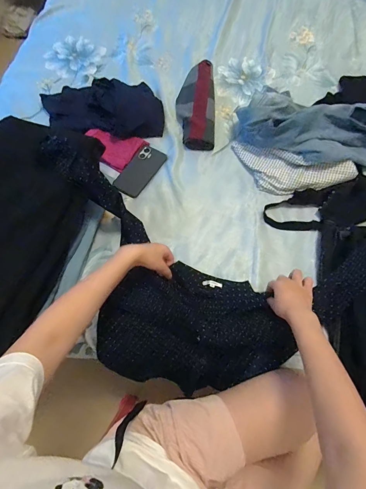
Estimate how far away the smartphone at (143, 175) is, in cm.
80.9
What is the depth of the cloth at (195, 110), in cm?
85.5
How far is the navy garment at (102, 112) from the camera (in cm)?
85.6
